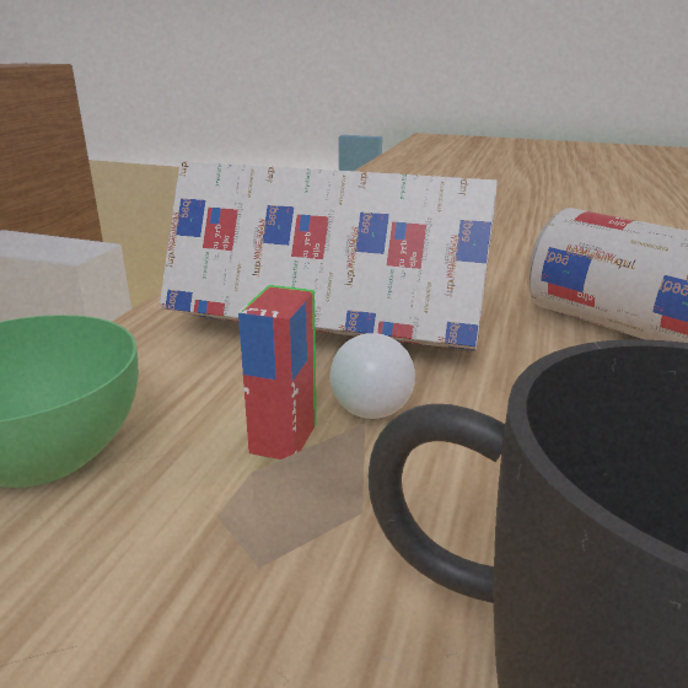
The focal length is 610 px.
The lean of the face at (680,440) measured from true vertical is 4 degrees.
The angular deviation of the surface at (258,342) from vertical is 0 degrees.
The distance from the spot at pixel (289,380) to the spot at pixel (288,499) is 0.05 metres.
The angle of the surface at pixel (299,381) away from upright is 0 degrees.
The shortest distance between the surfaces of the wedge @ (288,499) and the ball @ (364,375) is 0.04 metres.
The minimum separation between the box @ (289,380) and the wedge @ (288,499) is 0.01 metres.
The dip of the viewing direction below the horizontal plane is 27 degrees.
